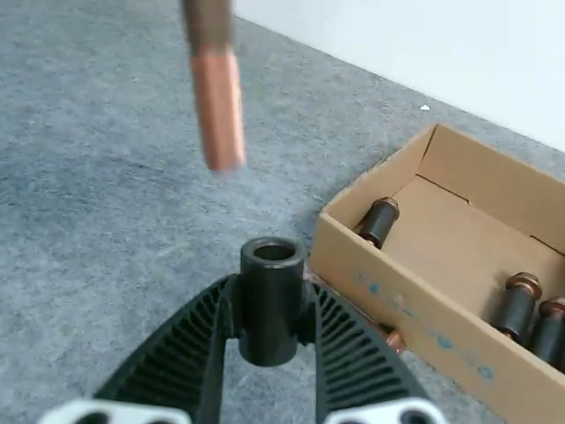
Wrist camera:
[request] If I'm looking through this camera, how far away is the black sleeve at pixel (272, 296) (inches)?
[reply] 4.3 inches
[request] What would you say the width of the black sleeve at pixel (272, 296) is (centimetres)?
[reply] 1.9 centimetres
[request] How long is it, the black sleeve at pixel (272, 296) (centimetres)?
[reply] 3.8 centimetres
